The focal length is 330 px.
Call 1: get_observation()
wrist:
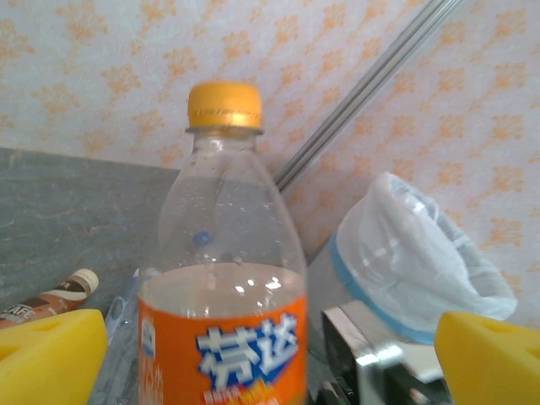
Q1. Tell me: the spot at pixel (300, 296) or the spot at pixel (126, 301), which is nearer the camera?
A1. spot at pixel (300, 296)

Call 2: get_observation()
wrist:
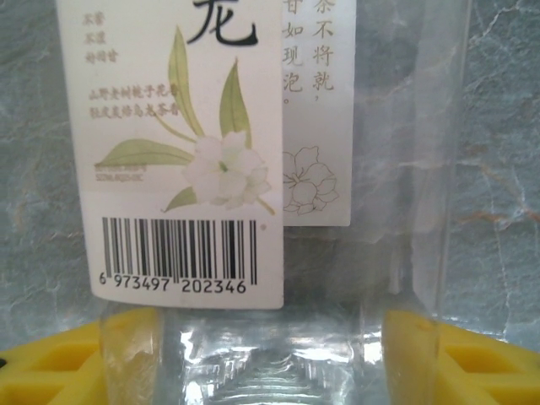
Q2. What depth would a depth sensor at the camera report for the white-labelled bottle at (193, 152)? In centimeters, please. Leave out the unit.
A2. 5.9

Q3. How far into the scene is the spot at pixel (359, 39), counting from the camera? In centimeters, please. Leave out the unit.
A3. 9.6

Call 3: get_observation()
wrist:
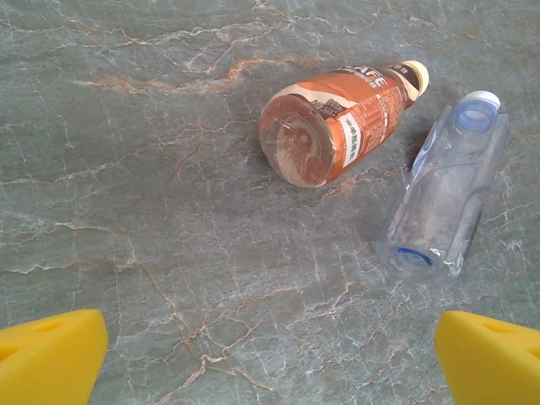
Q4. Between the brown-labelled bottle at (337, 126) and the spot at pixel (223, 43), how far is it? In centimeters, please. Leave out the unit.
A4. 11.3

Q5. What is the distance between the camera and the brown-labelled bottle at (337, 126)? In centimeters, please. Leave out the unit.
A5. 16.8

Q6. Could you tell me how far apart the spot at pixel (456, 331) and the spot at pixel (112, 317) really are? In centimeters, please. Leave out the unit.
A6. 15.0

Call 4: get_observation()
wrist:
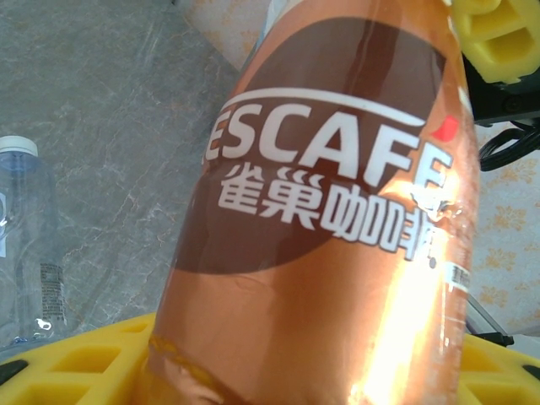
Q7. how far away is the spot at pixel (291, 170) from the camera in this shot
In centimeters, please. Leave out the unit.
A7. 5.4

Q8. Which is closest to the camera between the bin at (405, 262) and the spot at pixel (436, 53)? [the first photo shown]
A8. bin at (405, 262)

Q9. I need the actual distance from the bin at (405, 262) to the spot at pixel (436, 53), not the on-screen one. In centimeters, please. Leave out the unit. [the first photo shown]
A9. 48.1

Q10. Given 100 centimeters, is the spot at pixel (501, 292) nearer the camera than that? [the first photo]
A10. Yes

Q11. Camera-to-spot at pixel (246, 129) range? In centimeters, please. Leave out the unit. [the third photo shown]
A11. 22.0

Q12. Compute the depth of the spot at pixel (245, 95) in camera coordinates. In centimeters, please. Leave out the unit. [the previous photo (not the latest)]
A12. 22.5

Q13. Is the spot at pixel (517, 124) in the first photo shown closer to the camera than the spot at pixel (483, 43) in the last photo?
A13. No

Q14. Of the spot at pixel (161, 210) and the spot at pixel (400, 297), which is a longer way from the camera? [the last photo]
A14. spot at pixel (161, 210)

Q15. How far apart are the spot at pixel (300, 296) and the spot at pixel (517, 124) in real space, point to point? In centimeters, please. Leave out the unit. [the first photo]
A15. 64.2

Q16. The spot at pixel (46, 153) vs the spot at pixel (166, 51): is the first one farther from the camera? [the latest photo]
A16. No

